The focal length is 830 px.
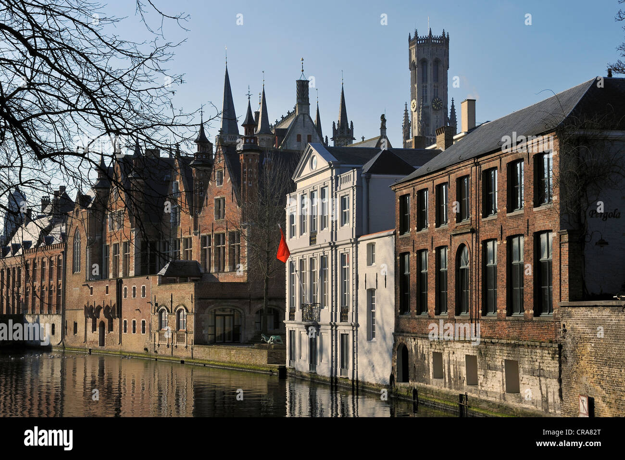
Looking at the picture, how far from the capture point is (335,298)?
125ft

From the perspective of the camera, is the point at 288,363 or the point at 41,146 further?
the point at 288,363

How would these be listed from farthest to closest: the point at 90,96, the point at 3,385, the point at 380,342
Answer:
the point at 3,385 → the point at 380,342 → the point at 90,96

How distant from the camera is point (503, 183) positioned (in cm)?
2589

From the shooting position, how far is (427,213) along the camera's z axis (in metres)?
31.2

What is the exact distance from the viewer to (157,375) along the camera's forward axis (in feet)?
151

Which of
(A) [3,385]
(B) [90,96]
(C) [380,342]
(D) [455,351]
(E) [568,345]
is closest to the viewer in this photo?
(B) [90,96]

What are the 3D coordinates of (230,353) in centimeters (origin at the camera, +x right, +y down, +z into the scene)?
(-472, 713, 4766)

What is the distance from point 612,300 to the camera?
21375 millimetres

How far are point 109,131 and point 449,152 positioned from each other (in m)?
24.4

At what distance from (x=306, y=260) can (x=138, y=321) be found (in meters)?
27.2

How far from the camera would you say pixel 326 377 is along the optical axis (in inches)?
1494

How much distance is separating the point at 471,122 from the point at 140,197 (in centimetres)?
3132

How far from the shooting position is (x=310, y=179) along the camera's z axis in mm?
41688

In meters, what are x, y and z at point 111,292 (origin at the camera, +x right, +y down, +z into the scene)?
(-17.30, 5.41, 71.31)

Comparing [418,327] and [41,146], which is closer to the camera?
[41,146]

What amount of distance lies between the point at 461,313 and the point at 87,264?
54.8 metres

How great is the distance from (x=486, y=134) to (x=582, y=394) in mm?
12175

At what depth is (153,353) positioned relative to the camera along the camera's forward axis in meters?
61.0

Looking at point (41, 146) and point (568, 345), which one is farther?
point (568, 345)

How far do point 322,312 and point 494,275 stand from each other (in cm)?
1453

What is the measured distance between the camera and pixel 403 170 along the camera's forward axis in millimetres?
36844

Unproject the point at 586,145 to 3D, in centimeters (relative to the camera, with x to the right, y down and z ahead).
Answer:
(770, -237, 2323)
